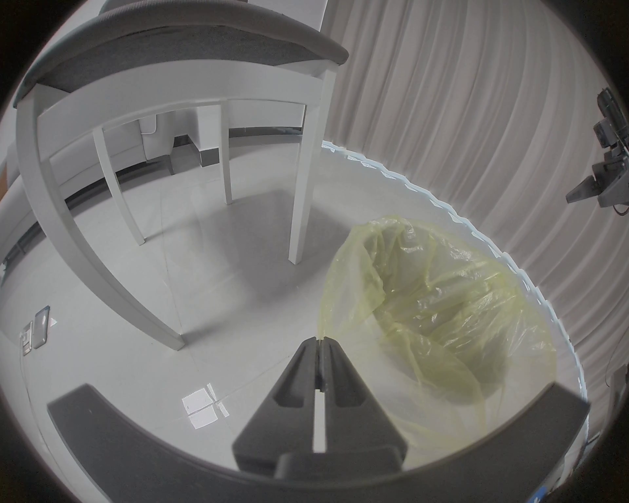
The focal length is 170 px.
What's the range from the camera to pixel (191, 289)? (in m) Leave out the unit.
0.336
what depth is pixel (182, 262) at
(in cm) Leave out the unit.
37.9
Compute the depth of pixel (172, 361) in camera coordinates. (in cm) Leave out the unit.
22.7
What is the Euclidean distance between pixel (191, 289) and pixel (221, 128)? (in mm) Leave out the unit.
455
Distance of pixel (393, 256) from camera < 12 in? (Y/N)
Y.
